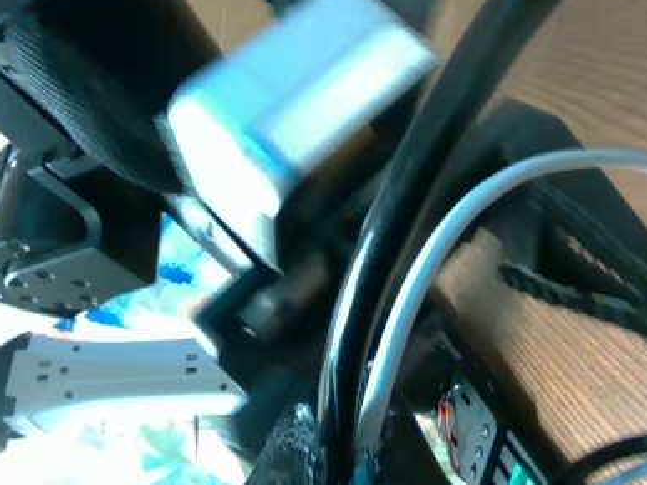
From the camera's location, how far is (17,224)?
7.55 inches

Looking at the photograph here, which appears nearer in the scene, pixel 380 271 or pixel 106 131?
pixel 380 271

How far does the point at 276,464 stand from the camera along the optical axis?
64 millimetres

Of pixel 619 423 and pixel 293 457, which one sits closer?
pixel 293 457

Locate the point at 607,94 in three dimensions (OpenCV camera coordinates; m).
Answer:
(0.175, -0.091, 0.325)

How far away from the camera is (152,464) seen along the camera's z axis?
3.828 ft

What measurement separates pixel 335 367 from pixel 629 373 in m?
0.281

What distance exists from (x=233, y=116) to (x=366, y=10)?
0.030 m

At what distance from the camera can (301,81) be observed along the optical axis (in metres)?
0.088

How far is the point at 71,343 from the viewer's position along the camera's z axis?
397 mm

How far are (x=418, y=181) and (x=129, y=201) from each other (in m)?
0.157

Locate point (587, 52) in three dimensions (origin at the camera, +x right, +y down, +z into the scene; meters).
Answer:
(0.172, -0.123, 0.344)

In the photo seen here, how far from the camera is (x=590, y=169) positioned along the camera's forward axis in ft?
0.459

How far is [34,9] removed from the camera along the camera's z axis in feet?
0.409

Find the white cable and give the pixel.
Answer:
[534,168]

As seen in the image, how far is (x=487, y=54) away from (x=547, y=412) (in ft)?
1.155

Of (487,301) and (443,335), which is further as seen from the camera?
(443,335)

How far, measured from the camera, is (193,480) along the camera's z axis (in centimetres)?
118.7

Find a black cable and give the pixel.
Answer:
(473,112)
